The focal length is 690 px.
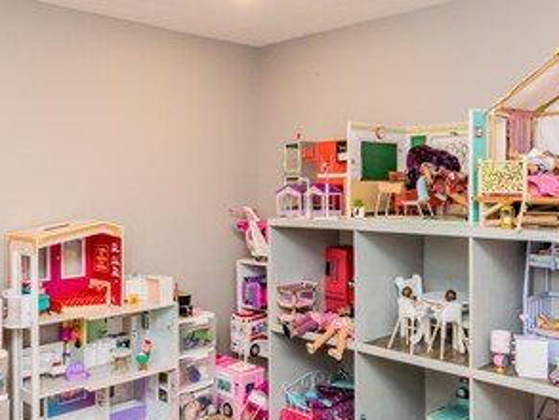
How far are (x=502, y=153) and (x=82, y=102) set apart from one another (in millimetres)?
2153

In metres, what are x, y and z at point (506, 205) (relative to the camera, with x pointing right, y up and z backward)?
(0.91, 0.01, -2.82)

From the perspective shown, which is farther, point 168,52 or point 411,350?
point 168,52

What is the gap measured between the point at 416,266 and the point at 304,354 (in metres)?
0.82

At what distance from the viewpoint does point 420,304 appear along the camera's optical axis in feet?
10.6

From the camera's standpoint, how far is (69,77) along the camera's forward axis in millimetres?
3680

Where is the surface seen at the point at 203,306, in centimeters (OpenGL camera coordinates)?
(-49, -62, -432)

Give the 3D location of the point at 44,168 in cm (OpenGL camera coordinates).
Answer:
(-122, 21, -357)

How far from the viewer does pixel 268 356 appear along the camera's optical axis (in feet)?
12.8

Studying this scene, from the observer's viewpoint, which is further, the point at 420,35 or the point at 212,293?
the point at 212,293

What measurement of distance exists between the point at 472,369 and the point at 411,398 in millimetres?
795

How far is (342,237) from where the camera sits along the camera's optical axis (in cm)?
403

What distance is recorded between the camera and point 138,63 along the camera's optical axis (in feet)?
13.0

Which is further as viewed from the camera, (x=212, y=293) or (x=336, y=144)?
(x=212, y=293)

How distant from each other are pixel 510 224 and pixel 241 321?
1852 mm

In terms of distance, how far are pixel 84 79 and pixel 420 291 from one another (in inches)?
81.9

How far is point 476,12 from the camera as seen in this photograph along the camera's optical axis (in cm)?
349

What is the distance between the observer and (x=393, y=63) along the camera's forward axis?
12.6ft

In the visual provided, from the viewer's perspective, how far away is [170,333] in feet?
12.2

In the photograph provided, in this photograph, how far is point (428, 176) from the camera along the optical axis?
3291 millimetres

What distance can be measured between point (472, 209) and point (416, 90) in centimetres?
102
